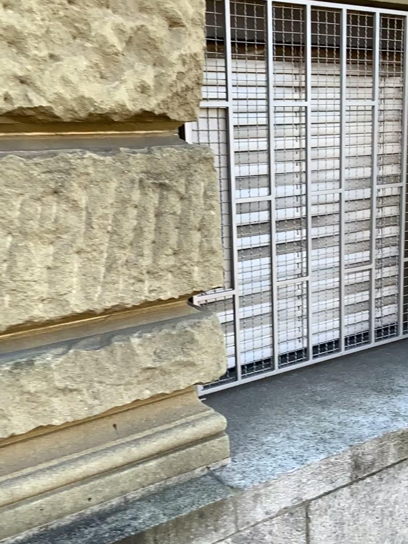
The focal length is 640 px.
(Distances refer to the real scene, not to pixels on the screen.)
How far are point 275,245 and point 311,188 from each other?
310 millimetres

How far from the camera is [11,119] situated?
5.22 feet

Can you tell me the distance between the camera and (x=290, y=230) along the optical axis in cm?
280

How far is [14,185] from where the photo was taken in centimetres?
152

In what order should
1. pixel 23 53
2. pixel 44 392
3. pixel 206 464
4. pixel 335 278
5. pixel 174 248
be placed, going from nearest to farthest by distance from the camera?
pixel 23 53 < pixel 44 392 < pixel 174 248 < pixel 206 464 < pixel 335 278

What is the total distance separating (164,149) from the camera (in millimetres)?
1752

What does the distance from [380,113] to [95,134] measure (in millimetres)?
1699

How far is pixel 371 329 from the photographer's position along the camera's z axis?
314 centimetres

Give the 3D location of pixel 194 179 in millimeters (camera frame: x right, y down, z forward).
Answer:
(-26, -262, 1803)

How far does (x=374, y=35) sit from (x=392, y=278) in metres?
1.14

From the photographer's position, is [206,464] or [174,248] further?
[206,464]

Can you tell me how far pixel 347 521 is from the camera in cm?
216

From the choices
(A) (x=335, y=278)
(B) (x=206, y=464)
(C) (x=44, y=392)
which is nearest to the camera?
(C) (x=44, y=392)

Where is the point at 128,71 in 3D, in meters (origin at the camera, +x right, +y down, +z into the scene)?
(-0.19, -0.52, 1.64)

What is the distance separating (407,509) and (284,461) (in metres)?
0.66

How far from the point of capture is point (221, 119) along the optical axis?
2354 millimetres

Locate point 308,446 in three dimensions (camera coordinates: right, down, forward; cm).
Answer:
(35, 58, 209)

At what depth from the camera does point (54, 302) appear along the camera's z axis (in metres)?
1.61

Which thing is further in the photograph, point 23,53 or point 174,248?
point 174,248

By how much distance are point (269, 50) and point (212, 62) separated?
28 cm

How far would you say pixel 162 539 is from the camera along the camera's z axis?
1756mm

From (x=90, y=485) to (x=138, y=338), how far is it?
1.42ft

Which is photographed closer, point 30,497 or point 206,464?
point 30,497
